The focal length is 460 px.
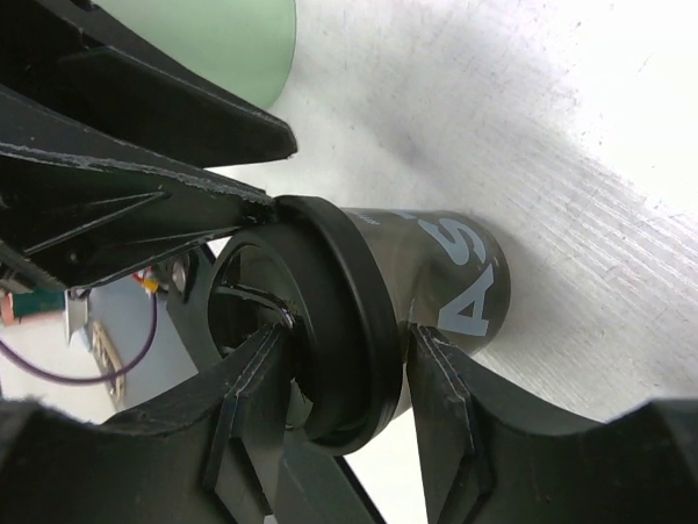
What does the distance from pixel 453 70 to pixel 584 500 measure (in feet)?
0.625

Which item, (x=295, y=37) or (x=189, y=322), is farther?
(x=189, y=322)

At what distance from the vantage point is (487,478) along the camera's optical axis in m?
0.069

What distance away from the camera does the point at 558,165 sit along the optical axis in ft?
0.564

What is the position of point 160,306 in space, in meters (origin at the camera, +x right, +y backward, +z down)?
(-0.233, -0.567, 0.055)

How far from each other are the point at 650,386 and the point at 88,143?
0.196 metres

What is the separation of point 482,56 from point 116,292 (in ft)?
2.275

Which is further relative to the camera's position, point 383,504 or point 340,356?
point 383,504

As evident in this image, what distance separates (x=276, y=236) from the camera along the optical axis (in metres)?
0.133

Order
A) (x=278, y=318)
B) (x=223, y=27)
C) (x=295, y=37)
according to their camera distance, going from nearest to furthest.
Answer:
1. (x=278, y=318)
2. (x=223, y=27)
3. (x=295, y=37)

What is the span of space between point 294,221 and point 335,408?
0.057 m

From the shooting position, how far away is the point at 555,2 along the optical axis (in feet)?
0.537

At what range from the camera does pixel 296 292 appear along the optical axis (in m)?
0.124

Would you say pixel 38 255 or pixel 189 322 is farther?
pixel 189 322

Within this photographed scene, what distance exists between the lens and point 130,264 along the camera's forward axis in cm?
15.8

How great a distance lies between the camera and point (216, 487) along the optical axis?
0.240 feet

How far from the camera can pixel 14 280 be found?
149 mm

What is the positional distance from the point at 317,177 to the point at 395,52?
0.298ft

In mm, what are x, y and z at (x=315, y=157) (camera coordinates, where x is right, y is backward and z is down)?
(-21, -285, -65)

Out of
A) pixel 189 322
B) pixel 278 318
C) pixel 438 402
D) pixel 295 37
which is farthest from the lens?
pixel 189 322

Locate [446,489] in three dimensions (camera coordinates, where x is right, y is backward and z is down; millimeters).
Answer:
(22, -101, 51)

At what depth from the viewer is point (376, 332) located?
12.2 cm

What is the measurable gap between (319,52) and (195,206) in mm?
165
